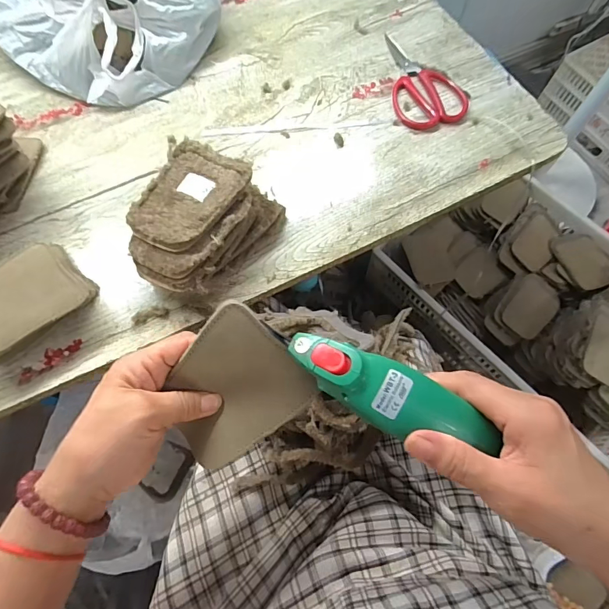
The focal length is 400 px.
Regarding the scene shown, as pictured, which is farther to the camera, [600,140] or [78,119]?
[600,140]

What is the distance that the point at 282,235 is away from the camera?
1.578ft

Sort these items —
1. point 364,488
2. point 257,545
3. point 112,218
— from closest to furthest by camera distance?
point 257,545
point 364,488
point 112,218

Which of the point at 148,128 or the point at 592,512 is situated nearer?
the point at 592,512

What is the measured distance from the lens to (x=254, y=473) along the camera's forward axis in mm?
388

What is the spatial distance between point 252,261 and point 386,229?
0.543 ft

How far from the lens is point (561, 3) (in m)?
1.339

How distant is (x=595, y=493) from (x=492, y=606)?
0.353 ft

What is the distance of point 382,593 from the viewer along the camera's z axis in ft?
0.934

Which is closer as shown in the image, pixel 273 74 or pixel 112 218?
pixel 112 218

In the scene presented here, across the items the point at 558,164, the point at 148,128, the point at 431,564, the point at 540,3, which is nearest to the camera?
the point at 431,564

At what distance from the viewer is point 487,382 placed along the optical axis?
0.790 feet

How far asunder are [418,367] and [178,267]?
313mm

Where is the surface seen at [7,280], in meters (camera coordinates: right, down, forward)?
(-0.297, -0.024, 0.404)

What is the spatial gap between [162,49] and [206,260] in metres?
0.338

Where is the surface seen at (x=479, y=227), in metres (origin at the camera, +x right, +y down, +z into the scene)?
(0.411, -0.181, 0.948)

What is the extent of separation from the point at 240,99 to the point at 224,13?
194 millimetres

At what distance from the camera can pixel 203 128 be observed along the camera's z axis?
1.801 ft

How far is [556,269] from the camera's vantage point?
0.887 metres

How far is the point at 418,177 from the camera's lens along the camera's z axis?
51.8cm

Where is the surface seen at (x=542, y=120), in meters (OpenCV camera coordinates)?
(0.328, -0.253, 0.557)

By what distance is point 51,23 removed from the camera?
0.533 m

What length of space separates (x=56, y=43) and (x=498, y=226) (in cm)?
87.9
